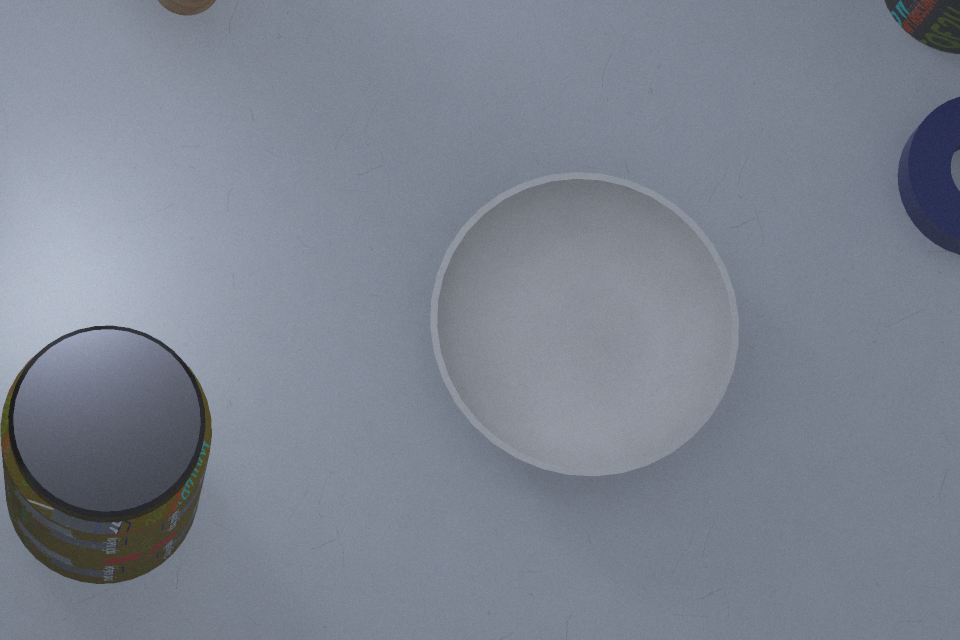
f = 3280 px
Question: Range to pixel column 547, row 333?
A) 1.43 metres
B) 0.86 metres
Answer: A

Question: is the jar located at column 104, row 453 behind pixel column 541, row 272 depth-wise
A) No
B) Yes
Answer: A

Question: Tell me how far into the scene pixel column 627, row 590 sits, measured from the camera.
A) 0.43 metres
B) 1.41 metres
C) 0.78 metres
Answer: B

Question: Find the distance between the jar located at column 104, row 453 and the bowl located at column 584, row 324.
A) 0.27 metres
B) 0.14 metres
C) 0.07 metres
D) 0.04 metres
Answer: A

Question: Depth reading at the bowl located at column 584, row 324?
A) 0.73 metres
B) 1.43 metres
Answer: B

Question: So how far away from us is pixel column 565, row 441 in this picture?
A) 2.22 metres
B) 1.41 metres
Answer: B

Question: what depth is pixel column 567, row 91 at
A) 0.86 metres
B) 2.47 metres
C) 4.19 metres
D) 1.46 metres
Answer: D

